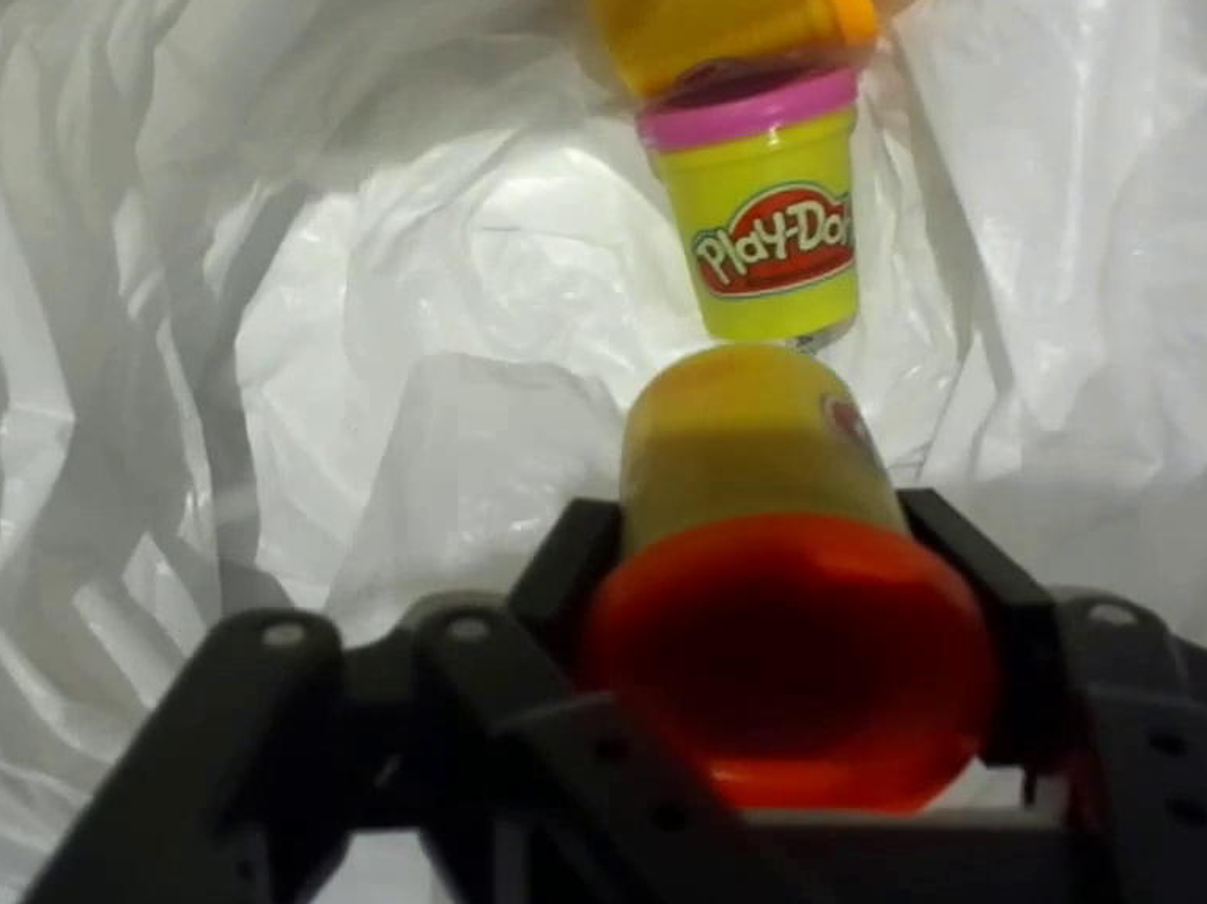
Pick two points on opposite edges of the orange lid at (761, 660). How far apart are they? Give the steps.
Real span ≈ 4.7 cm
Edges: (581, 656), (993, 666)
Span in pixels = √((993 - 581)² + (666 - 656)²) = 412 px
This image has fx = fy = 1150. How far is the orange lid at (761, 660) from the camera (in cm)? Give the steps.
Distance = focal length × real span / span in pixels = 1150 × 4.7 / 412 = 13.1 cm
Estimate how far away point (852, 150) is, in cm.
28.3
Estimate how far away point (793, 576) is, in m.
0.131
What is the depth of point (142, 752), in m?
0.101
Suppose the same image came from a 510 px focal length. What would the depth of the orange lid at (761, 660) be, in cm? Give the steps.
Distance = focal length × real span / span in pixels = 510 × 4.7 / 412 = 5.8 cm
